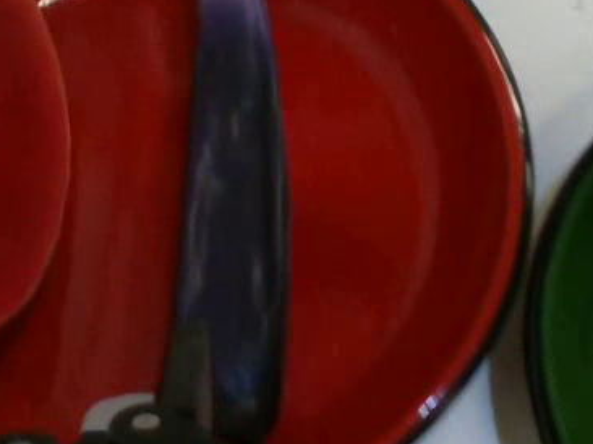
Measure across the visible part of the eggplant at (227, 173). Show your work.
Physical size ≈ 3.3 cm
Edges: (187, 171), (286, 176)
Size in the image = sqrt((286 - 187)^2 + (176 - 171)^2) = 99 px
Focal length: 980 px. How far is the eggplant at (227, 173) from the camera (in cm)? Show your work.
Distance from the camera = focal length * physical size / size in the image = 980 * 3.3 / 99 = 32.7 cm
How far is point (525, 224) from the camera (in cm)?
31.1
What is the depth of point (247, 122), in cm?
32.7
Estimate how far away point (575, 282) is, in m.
0.314
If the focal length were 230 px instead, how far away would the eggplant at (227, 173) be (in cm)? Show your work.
Distance from the camera = focal length * physical size / size in the image = 230 * 3.3 / 99 = 7.7 cm
